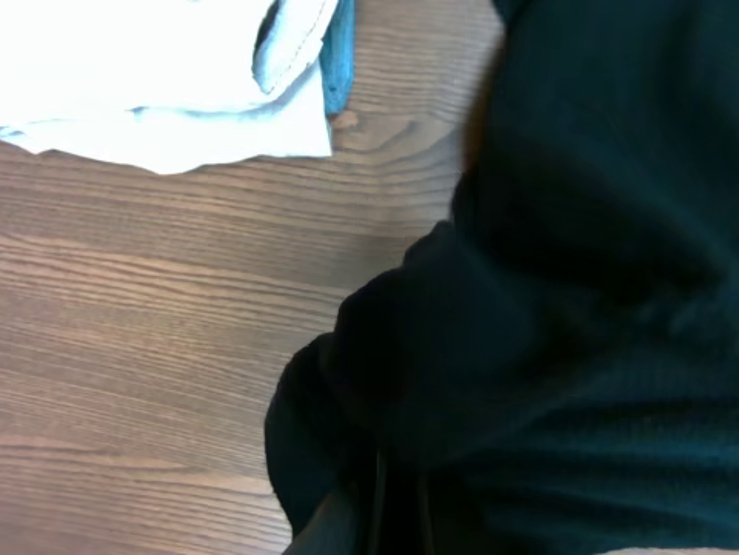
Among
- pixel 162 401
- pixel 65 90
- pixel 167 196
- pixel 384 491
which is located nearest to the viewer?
pixel 384 491

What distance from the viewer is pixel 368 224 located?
353 mm

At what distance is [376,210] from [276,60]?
0.131 meters

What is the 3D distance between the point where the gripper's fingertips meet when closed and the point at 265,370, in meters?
0.303

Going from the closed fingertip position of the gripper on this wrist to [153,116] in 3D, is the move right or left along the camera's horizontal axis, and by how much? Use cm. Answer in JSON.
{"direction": "left", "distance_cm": 13.9}

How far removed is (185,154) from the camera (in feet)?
1.052

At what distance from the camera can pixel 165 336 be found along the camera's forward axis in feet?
1.289

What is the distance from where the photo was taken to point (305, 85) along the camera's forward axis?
274 mm

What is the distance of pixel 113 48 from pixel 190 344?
21.2 cm

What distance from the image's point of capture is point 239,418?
0.394 metres

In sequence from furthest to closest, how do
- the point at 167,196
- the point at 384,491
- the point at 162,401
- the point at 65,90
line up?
the point at 162,401
the point at 167,196
the point at 65,90
the point at 384,491

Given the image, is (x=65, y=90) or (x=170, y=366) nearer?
(x=65, y=90)

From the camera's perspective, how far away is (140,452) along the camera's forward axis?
41.3cm

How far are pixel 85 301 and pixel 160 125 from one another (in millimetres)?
165

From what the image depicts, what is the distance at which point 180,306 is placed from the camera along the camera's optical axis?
15.23 inches

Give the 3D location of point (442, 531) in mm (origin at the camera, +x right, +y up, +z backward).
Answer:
(9, -30, -59)

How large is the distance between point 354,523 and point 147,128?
0.317 m

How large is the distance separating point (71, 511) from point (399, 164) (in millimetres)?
394

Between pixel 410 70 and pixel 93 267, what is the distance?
0.277 m

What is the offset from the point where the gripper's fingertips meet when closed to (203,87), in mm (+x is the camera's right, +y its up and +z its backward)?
(-85, 125, -149)

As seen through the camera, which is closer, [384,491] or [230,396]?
[384,491]

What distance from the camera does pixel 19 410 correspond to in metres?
0.425

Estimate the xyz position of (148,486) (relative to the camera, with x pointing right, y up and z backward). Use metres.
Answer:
(-0.179, -0.170, -0.418)

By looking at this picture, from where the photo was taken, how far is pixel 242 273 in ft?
1.228

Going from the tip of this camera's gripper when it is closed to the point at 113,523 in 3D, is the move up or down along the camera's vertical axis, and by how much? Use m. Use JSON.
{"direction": "down", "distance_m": 0.170}

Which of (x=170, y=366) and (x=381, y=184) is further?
(x=170, y=366)

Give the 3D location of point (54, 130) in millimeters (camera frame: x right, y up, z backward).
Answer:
(-191, 89, -317)
